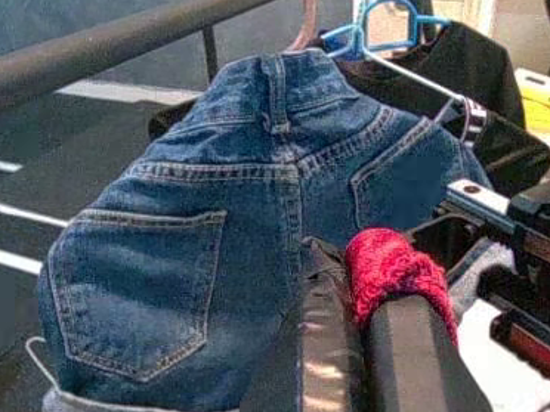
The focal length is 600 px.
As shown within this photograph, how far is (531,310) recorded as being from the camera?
181 millimetres

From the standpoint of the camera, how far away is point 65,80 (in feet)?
0.899

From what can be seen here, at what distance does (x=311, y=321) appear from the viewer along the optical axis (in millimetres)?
79

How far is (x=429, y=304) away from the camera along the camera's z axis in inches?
3.21

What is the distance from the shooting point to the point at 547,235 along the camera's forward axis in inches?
6.74

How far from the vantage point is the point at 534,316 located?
0.590ft

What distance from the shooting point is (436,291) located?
8.3cm

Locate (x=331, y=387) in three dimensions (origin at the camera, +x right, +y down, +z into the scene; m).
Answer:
(0.007, 0.021, 0.069)

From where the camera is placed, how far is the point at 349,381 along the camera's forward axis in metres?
0.070

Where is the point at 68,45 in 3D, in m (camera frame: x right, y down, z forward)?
(-0.096, -0.075, 0.278)

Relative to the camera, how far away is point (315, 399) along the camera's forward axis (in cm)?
6.8
